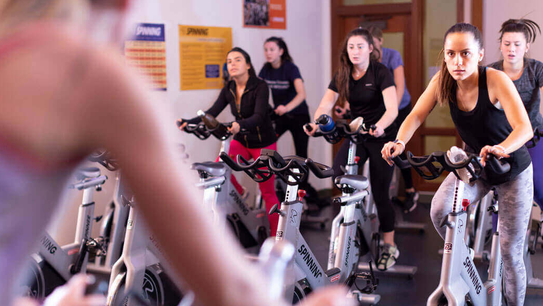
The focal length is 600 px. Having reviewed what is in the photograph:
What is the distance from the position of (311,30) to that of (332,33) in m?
0.28

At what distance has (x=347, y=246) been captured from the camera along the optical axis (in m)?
3.61

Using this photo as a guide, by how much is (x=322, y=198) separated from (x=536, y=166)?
3248 mm

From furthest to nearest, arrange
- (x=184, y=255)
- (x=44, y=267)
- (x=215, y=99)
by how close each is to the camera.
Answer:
1. (x=215, y=99)
2. (x=44, y=267)
3. (x=184, y=255)

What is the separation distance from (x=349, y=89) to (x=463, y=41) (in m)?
1.70

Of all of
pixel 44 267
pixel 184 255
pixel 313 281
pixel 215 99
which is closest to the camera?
pixel 184 255

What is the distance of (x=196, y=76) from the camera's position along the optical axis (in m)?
5.97

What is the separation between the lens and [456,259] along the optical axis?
276 cm

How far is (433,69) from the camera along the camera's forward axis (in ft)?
22.5

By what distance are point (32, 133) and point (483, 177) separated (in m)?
2.64

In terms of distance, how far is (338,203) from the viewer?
363cm

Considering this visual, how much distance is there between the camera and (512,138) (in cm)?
265

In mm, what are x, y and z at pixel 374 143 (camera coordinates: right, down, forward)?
(758, -69, 4403)

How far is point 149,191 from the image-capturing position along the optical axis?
737mm

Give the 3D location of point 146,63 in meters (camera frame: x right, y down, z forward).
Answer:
(-1.14, -0.82, 5.51)

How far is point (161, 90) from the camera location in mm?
5627

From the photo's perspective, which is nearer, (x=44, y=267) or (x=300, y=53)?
(x=44, y=267)

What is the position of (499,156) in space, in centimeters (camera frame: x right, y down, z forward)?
(98, 2, 257)

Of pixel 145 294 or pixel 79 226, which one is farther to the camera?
pixel 79 226

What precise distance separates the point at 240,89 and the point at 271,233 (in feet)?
4.30

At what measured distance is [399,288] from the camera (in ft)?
13.9

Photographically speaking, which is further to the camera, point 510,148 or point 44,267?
point 44,267

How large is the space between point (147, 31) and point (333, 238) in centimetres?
279
